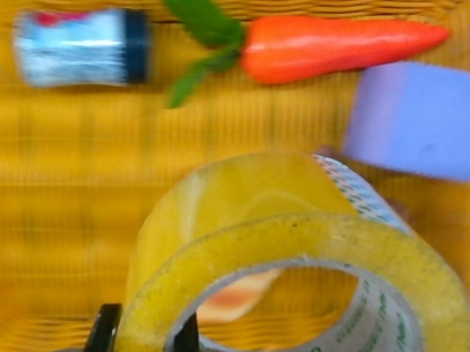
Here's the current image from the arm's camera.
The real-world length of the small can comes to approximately 3 in.
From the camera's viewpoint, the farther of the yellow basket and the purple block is the yellow basket.
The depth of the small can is 10 in.
